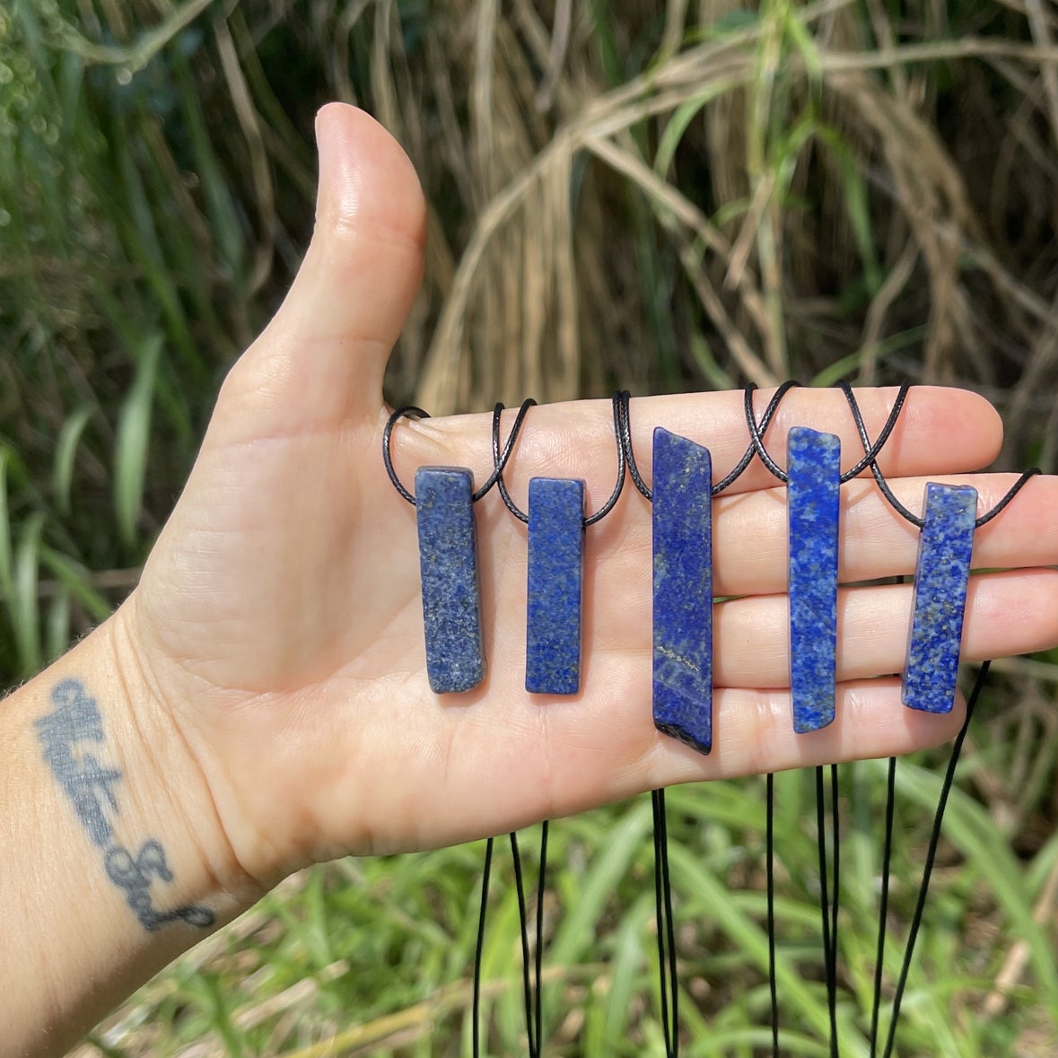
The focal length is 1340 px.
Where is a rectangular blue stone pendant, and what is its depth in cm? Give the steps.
Position in the image: (681, 588)
Opposite edges: (676, 434), (684, 740)
Apparent size = sqrt((684 - 676)^2 + (740 - 434)^2) = 306 px
Actual size ≈ 5.7 cm
Distance from the camera = focal length * actual size / apparent size = 1340 * 5.7 / 306 = 25.0 cm
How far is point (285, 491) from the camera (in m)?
0.243
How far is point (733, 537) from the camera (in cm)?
26.0
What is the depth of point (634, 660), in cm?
26.3
